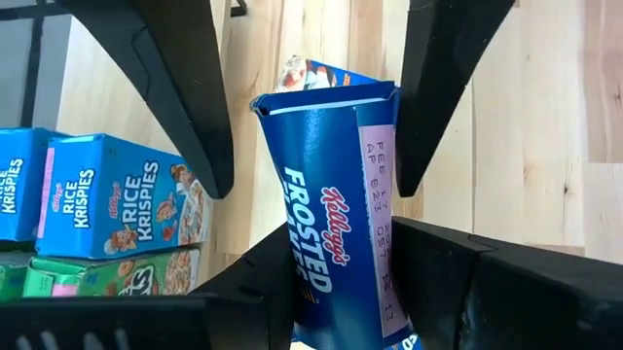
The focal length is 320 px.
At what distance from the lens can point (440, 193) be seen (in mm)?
299

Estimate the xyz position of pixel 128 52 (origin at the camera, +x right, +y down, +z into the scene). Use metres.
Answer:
(-0.044, -0.030, 0.074)

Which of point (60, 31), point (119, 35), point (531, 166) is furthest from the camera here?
point (60, 31)

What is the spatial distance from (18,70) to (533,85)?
6.863 feet

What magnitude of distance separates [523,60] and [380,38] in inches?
5.48

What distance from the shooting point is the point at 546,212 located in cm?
27.7

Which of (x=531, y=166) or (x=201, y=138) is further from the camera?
(x=531, y=166)

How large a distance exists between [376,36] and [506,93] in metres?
0.14

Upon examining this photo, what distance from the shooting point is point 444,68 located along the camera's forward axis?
72 millimetres

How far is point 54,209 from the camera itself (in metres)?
0.18

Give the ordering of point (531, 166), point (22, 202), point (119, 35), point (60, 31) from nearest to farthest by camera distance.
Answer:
point (119, 35)
point (22, 202)
point (531, 166)
point (60, 31)

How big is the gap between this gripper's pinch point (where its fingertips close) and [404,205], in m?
0.21

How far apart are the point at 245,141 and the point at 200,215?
0.344 ft

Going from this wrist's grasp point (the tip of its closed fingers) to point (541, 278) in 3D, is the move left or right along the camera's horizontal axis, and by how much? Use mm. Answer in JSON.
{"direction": "right", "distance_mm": 20}

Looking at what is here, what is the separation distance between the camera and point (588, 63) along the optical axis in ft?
0.93

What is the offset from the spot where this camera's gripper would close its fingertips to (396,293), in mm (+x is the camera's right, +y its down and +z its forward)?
(12, 12, -25)

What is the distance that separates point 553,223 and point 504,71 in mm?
147

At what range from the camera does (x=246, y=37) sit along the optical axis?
369 millimetres

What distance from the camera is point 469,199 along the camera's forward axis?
29.3 cm

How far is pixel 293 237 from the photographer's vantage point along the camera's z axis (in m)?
0.08

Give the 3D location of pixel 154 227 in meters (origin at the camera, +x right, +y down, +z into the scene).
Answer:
(-0.117, 0.037, 0.229)

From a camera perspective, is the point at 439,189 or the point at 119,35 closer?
the point at 119,35

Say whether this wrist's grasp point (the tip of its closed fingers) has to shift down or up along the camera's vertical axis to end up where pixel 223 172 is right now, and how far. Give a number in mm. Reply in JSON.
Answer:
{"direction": "up", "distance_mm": 21}

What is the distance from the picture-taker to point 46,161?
7.55 inches

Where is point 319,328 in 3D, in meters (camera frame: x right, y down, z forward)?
(0.001, 0.039, 0.081)

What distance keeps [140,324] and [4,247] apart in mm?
258

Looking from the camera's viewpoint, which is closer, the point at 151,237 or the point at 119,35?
the point at 119,35
